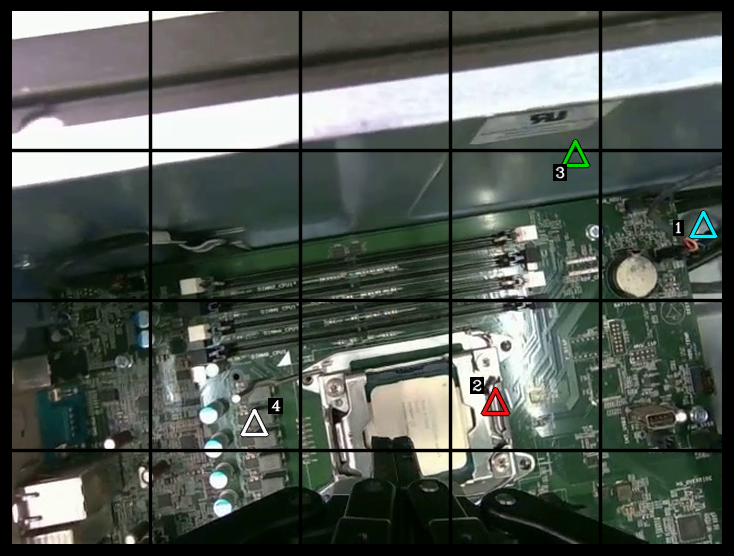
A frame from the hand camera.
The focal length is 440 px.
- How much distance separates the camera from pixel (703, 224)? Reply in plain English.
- Maybe 22.8 cm.
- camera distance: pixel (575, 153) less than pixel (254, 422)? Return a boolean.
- true
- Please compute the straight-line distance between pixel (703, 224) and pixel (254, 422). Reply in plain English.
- They're about 24.7 cm apart.
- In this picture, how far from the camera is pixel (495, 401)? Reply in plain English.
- Estimated at 19.9 cm.
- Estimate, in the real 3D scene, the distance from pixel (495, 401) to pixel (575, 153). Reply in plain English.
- Roughly 11.5 cm.
